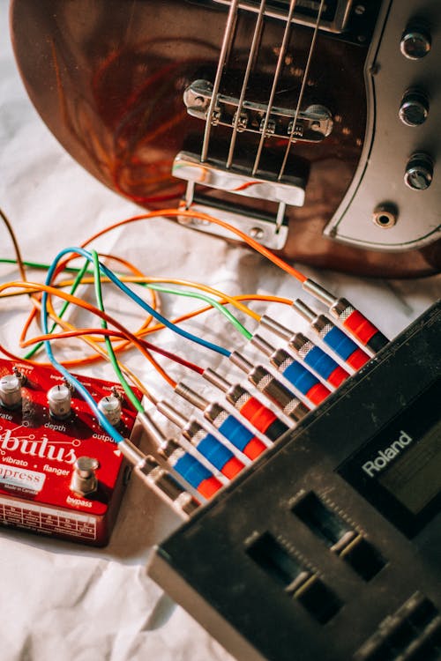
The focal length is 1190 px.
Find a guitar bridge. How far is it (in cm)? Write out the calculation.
Location: (257, 115)
Opposite edges: (183, 100), (332, 129)
Span in pixels = √((332 − 183)² + (129 − 100)²) = 152 px
Real span ≈ 10.0 cm
Distance = focal length × real span ÷ span in pixels = 1190 × 10.0 ÷ 152 = 78.3 cm
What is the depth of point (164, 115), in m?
0.806
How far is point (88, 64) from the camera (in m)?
0.784
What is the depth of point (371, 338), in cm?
73.8
